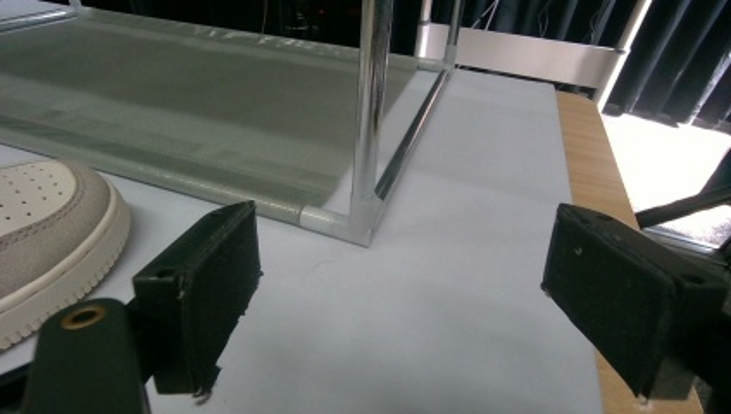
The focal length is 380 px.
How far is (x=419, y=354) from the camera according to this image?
0.451 feet

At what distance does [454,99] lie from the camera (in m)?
0.332

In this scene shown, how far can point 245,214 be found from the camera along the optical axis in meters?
0.087

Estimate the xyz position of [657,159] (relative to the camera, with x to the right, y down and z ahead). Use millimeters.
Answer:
(1160, -186, 1473)

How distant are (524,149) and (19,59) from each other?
444 millimetres

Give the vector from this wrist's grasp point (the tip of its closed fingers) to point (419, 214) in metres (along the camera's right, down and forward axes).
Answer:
(0.021, -0.002, 0.089)

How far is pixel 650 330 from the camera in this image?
0.067m

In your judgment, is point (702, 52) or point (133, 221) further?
point (702, 52)

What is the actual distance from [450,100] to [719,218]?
4.370 ft

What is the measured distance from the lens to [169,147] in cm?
23.7

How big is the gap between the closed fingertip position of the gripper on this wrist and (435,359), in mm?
57

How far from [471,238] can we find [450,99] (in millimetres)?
182

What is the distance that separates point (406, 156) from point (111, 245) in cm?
16.5

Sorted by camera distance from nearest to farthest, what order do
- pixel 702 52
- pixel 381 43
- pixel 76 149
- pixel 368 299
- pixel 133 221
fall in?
pixel 381 43 → pixel 368 299 → pixel 133 221 → pixel 76 149 → pixel 702 52

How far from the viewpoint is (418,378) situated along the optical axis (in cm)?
13.0

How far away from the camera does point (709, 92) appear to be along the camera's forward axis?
64.46 inches

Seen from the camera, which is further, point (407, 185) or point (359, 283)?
point (407, 185)

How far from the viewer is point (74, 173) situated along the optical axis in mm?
158

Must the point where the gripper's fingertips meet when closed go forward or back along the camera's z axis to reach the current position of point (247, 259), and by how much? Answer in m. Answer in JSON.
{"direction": "back", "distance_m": 0.024}

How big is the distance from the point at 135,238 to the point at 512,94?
33.0cm

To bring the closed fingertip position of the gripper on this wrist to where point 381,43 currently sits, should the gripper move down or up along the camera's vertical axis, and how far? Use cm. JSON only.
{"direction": "up", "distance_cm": 6.5}

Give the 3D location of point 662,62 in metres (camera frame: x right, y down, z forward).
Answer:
(1.298, -0.626, 1.620)

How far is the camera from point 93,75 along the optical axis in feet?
1.061

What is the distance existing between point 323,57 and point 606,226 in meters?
0.364

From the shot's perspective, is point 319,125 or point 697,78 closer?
point 319,125

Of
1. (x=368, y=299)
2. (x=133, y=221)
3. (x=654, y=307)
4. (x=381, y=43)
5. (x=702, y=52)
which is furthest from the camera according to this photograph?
(x=702, y=52)

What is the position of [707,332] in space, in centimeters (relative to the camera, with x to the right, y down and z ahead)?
(5.9, 2.1, 6.4)
